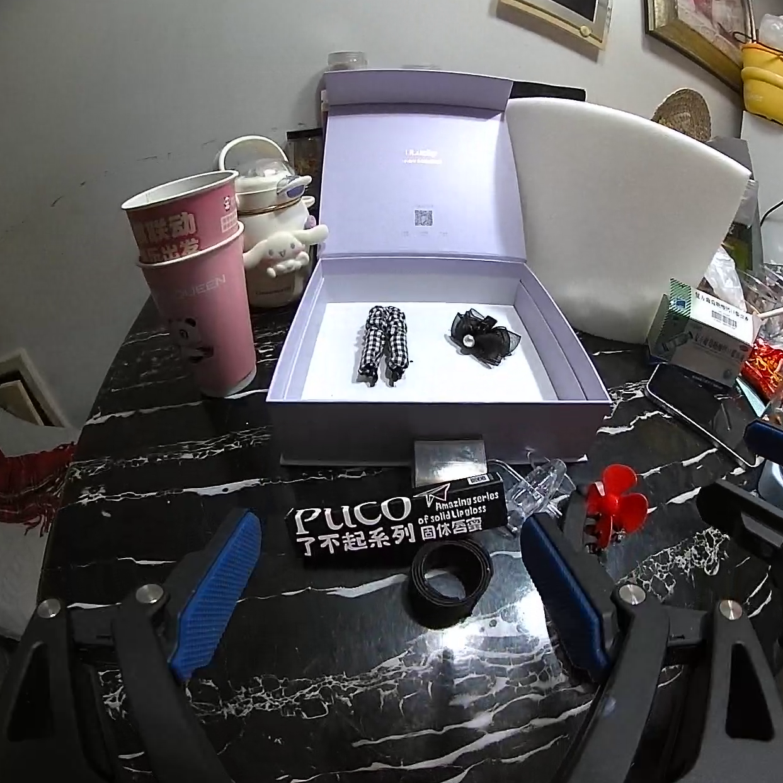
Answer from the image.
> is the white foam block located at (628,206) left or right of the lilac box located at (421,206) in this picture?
right
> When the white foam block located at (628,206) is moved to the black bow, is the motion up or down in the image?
down
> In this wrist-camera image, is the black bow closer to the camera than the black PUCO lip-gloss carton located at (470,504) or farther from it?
farther
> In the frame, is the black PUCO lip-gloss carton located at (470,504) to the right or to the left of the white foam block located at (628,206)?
left
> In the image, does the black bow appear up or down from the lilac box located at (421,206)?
down
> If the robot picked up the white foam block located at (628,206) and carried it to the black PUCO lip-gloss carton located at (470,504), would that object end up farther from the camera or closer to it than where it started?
closer
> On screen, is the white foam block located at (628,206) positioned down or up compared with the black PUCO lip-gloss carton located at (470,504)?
up
